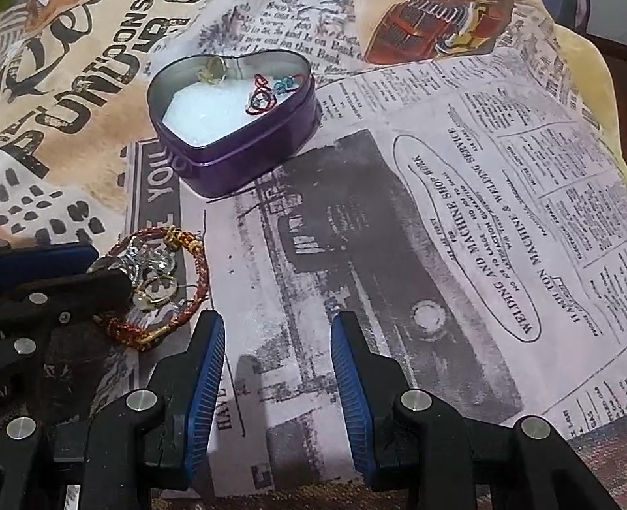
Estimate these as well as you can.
Input: What distance separates pixel [177, 153] from the camera?
A. 196mm
B. 96mm
Output: A. 196mm
Input: What distance is pixel [594, 102] from the camera at?
A. 104mm
B. 185mm
C. 585mm
D. 329mm
Output: D. 329mm
Input: camera to pixel [521, 362] distance pls
A. 70mm
B. 138mm
C. 272mm
Output: B. 138mm
Input: Camera-wise, pixel [479, 326] or pixel [357, 219], which is closer?
A. pixel [357, 219]
B. pixel [479, 326]
Output: B. pixel [479, 326]
